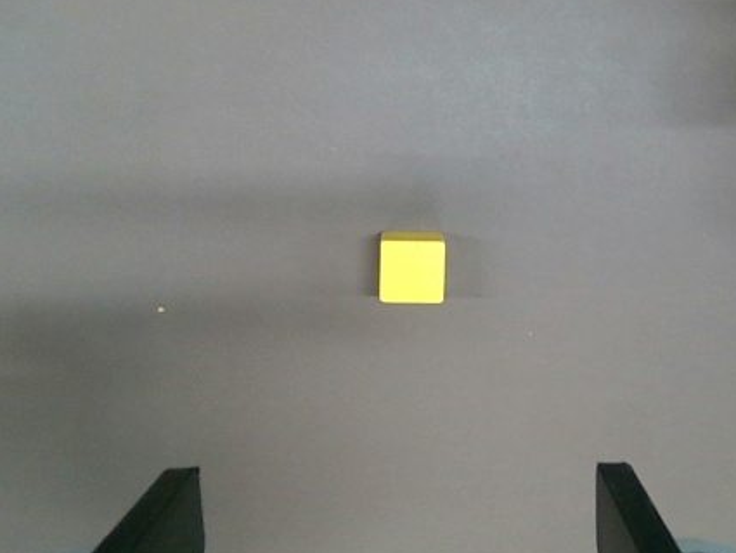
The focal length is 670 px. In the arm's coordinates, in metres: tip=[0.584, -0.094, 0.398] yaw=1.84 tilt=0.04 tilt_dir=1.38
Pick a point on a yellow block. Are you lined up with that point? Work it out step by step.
Yellow block: at (411, 255)
Spot straight below the gripper: (407, 248)
Gap right in the picture ≈ 0.004 m
Gap up in the picture ≈ -0.005 m
Picture right, in the arm's axes = (cos(yaw), sin(yaw)) = (cos(1.84), sin(1.84)) = (-0.266, 0.964)
Picture up, in the arm's axes = (-sin(yaw), cos(yaw)) = (-0.964, -0.266)
Move = gap right · picture right + gap up · picture up = 0.004 · (-0.266, 0.964) + (-0.005) · (-0.964, -0.266) = (0.004, 0.005) m
Goal = tip + move = (0.584, -0.094) + (0.004, 0.005) = (0.588, -0.089) m
Length of the move = √(0.004² + 0.005²) = 0.006 m
Lined up (within 0.02 m)? 0.006 < 0.02, so yes
